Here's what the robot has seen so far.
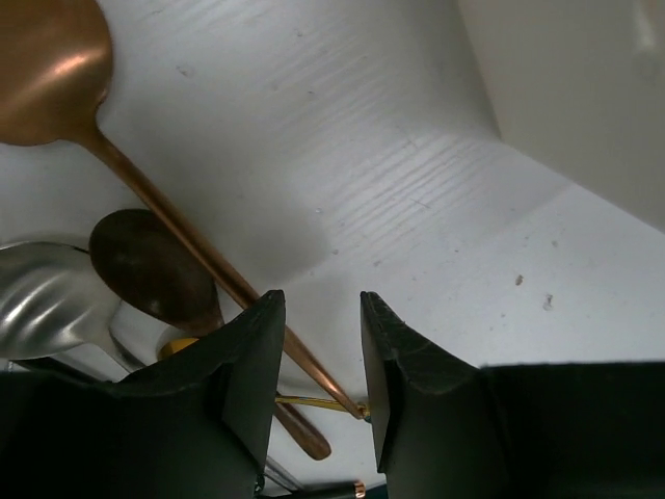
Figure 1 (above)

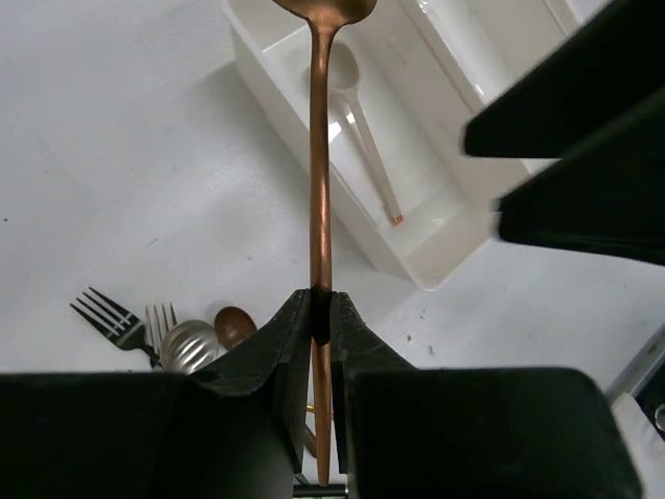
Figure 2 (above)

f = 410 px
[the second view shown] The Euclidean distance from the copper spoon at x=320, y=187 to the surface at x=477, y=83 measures 38cm.
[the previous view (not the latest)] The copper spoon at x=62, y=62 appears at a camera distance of 11cm.
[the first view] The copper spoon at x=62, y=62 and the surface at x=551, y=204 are 19cm apart.
